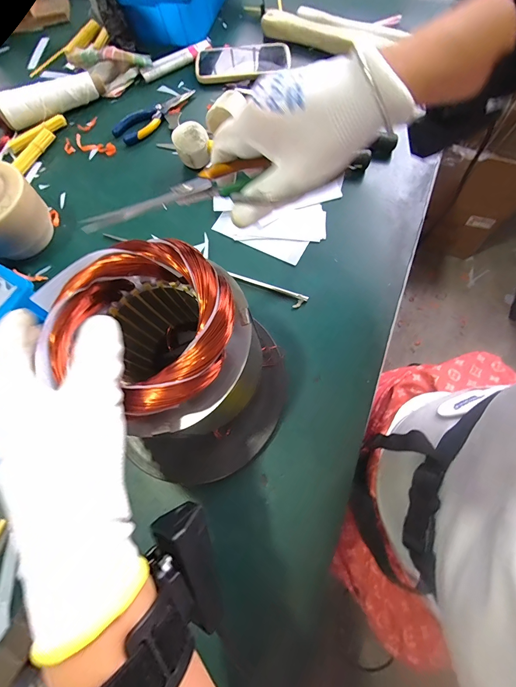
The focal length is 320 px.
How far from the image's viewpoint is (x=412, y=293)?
1227 mm

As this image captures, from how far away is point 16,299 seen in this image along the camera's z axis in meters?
0.352

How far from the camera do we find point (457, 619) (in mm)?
222

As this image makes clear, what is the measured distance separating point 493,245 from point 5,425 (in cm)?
164.2

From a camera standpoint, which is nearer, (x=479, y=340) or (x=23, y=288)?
(x=23, y=288)

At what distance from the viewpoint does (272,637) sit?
32.7 cm

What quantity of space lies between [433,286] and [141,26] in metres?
1.195

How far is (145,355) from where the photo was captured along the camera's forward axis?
34.9 cm

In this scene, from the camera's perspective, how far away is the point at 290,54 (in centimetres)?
52.5

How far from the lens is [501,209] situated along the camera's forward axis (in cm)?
101.3

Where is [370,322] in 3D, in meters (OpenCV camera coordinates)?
(0.141, -0.029, 0.399)

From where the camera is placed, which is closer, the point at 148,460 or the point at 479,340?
the point at 148,460

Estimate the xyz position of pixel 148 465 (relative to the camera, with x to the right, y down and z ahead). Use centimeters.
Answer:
(-11.0, 12.0, 35.3)

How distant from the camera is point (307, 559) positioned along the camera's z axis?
348 millimetres

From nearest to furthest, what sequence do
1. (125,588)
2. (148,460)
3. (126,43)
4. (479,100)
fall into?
(125,588)
(479,100)
(148,460)
(126,43)

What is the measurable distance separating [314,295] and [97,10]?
0.661 m

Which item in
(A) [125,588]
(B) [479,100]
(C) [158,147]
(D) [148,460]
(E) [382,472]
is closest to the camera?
(A) [125,588]

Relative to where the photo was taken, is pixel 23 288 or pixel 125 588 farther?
pixel 23 288

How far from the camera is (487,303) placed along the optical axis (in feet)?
4.015

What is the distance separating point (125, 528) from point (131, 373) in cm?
16.5

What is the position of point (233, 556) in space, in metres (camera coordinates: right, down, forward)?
(-0.022, 0.201, 0.343)

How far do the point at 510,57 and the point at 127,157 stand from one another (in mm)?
509

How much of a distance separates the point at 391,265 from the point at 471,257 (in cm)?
111.9
